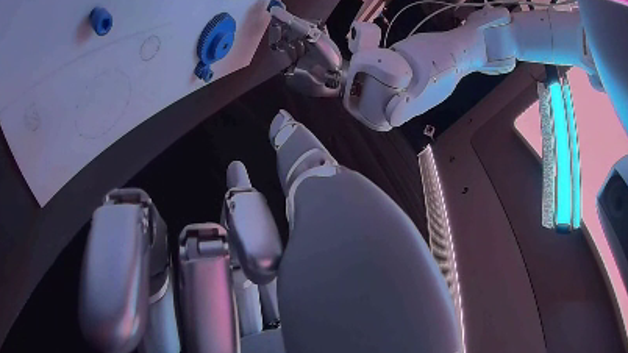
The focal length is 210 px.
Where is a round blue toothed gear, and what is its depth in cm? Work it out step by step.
Pixel: (216, 39)
Opposite edges: (198, 75), (228, 15)
Span in pixels = sqrt((228 - 198)^2 + (75 - 15)^2) = 67 px
Actual span: about 7.5 cm
Distance from the camera = focal length * actual span / span in pixels = 210 * 7.5 / 67 = 23.5 cm
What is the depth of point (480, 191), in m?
1.448
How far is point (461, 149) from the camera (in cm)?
189.0
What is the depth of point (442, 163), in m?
2.037
